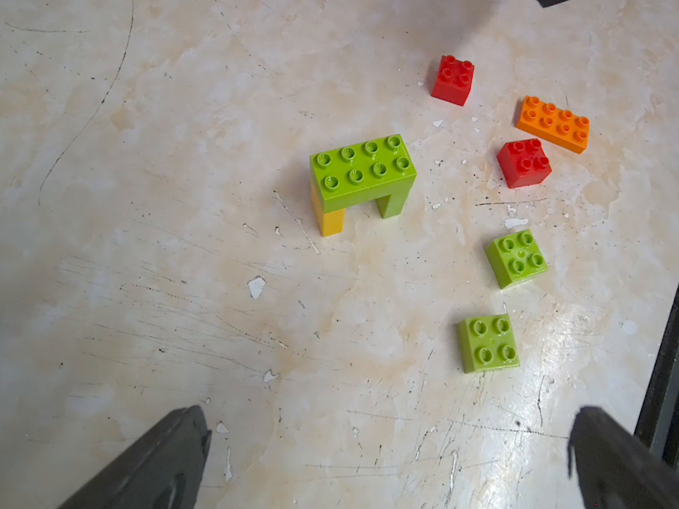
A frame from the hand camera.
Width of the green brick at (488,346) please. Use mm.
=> Roughly 36 mm.
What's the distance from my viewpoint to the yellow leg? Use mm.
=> It's about 273 mm away.
